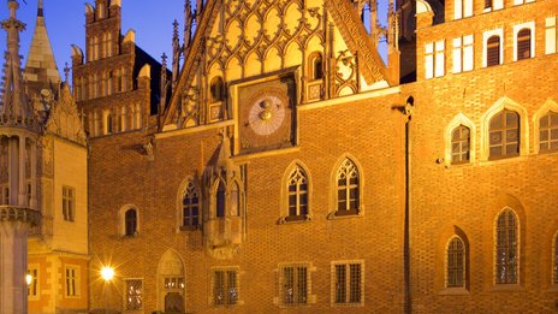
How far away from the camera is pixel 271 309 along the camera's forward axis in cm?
3674

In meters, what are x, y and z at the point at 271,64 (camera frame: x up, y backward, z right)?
(4.33, -38.26, -0.39)

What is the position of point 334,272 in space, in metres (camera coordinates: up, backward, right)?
(-4.86, -35.54, 2.30)

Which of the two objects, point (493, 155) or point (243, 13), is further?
point (243, 13)

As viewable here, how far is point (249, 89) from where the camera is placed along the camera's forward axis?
38.5 metres

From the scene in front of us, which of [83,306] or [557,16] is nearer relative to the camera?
[557,16]

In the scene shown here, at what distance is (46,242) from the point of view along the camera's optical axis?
38417 millimetres

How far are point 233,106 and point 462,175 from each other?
11.1 meters

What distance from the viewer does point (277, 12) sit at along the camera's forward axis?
126 ft

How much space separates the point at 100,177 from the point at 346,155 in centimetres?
1353

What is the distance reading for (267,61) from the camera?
3835 centimetres

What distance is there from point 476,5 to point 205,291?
685 inches

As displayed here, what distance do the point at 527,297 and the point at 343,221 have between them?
774 centimetres

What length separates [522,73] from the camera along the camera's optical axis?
32592mm

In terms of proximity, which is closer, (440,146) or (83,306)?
(440,146)

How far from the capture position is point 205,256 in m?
38.4

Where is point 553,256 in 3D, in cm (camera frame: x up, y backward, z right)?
(-359, -3152, 992)

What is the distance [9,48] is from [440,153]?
782 inches

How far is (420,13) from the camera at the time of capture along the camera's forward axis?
34.9 metres

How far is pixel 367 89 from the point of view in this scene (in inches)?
1396

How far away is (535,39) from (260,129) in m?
12.4
